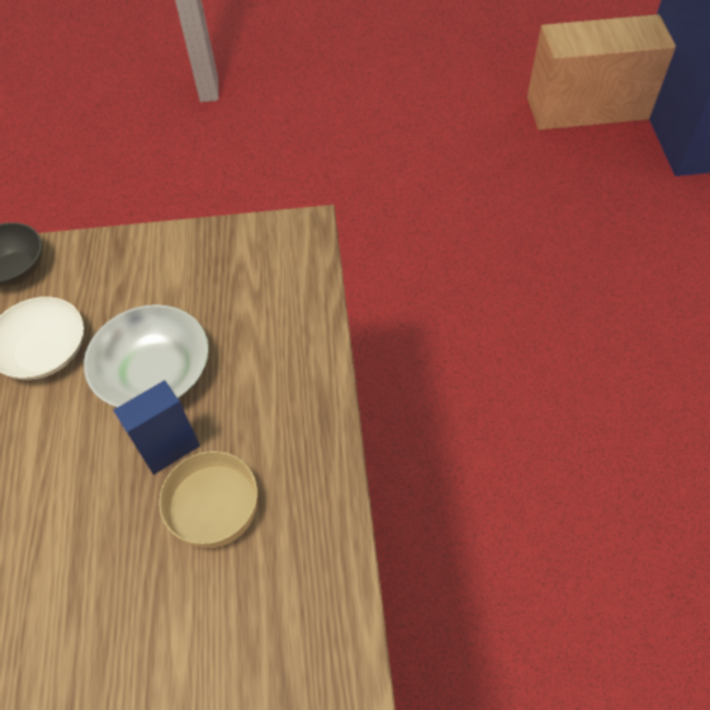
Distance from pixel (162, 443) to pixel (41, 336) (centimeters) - 28.3 cm
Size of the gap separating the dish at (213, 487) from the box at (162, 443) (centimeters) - 2.1 cm
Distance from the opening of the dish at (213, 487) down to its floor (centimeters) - 2.9 cm
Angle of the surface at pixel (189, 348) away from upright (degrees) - 54 deg
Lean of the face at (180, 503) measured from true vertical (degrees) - 90 deg
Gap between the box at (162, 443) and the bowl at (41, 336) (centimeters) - 15.8 cm
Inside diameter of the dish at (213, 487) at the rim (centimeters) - 11.1 cm
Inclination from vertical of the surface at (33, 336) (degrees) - 89 deg
